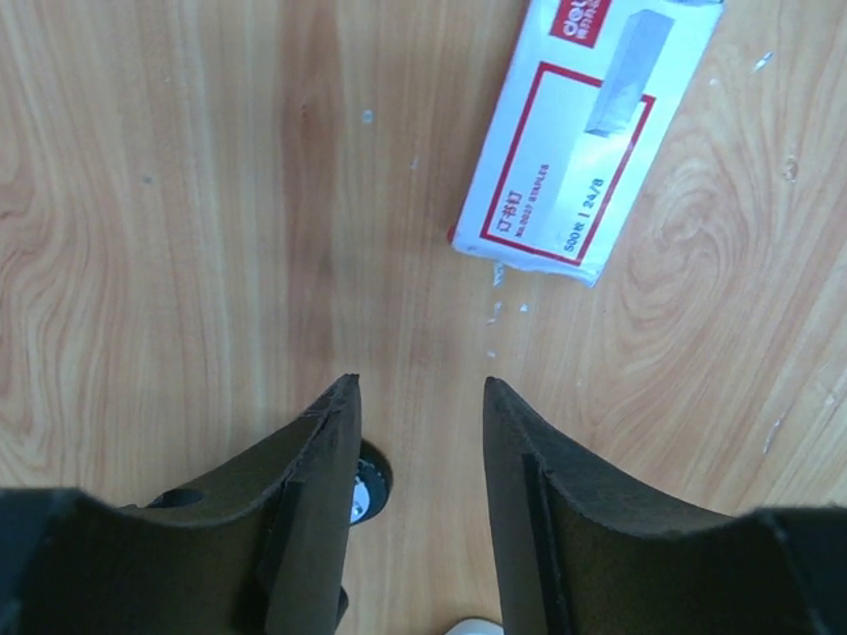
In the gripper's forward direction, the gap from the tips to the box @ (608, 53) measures 4.0 centimeters.
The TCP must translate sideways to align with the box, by 4.0 centimeters to the right.
